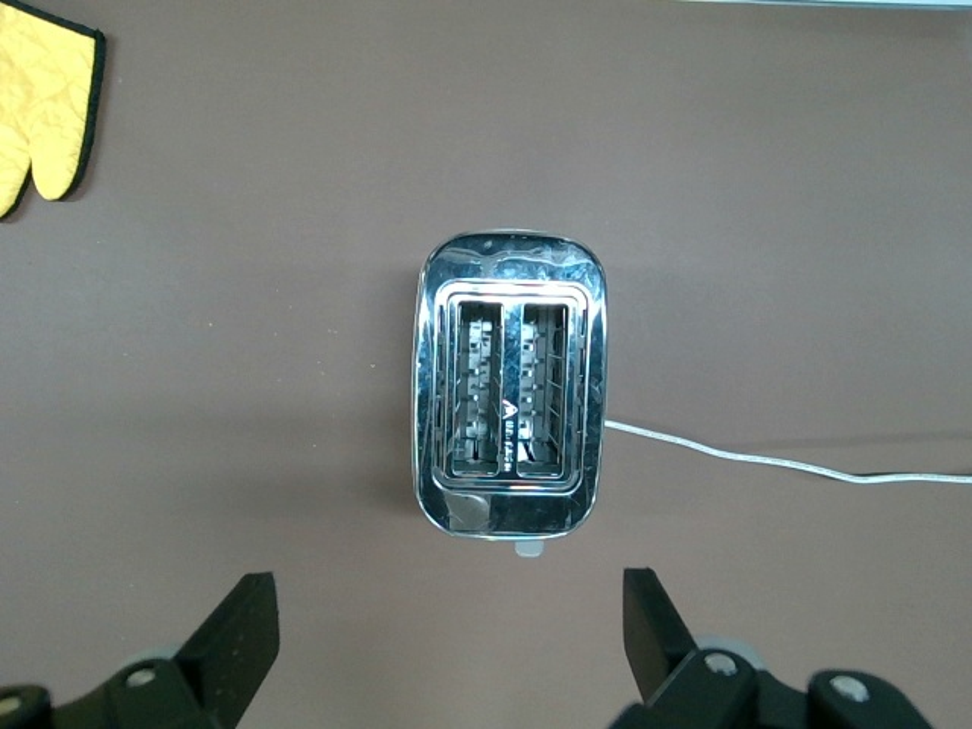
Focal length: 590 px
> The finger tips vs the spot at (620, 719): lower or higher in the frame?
higher
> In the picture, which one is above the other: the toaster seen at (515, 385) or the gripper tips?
the toaster seen at (515, 385)
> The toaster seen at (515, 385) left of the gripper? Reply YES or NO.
NO
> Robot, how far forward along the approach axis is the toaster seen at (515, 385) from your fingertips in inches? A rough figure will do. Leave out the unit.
12
